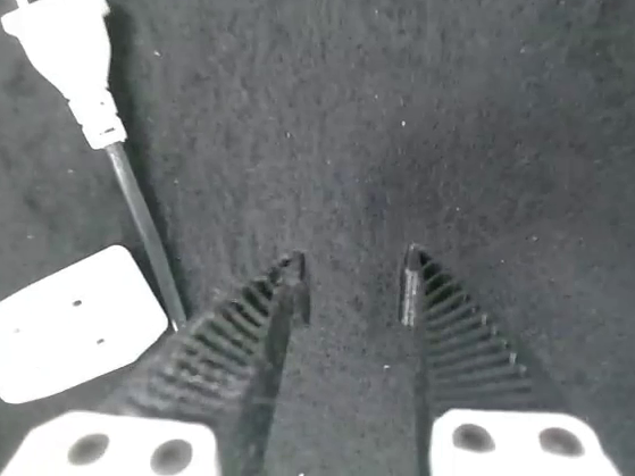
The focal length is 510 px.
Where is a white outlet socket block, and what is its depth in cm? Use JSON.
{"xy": [81, 323], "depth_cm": 15.8}
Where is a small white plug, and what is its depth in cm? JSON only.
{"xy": [60, 32], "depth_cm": 13.8}
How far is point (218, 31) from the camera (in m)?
0.138
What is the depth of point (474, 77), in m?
0.135
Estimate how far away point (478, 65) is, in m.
0.134
